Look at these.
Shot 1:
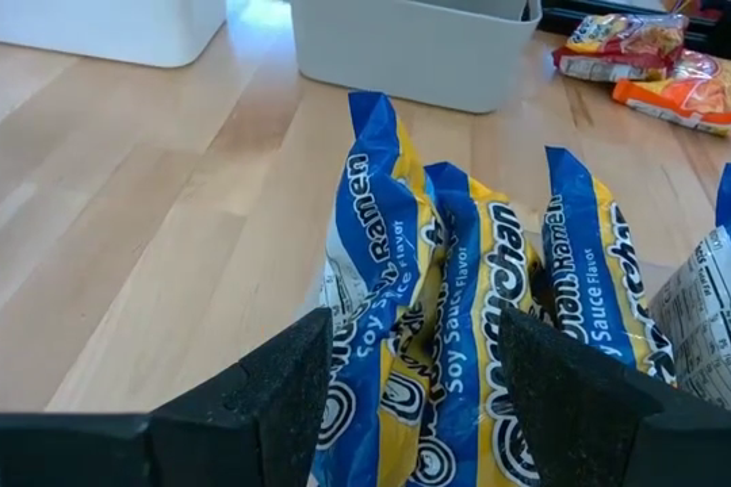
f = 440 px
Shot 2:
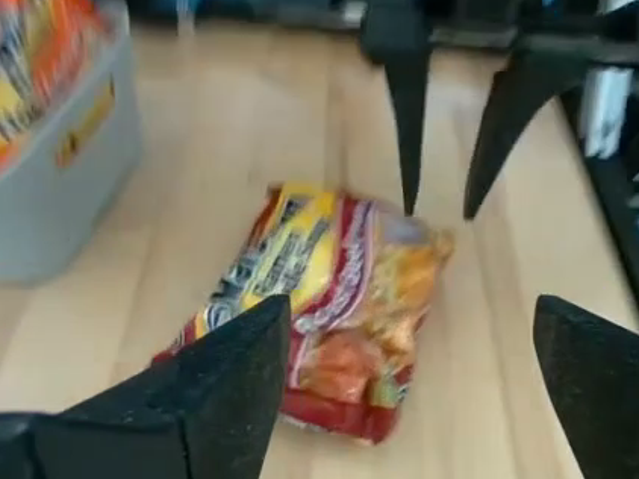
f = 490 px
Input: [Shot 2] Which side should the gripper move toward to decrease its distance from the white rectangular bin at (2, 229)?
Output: Left.
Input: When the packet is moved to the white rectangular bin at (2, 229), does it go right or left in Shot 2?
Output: Left.
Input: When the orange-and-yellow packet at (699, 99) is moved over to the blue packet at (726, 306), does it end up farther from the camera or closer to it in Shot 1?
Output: Closer.
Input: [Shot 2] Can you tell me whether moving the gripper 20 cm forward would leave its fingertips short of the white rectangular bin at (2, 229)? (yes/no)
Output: No.
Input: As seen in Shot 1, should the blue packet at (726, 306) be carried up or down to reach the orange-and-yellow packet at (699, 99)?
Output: Up.
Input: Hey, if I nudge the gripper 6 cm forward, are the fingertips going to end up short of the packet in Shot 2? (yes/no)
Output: Yes.
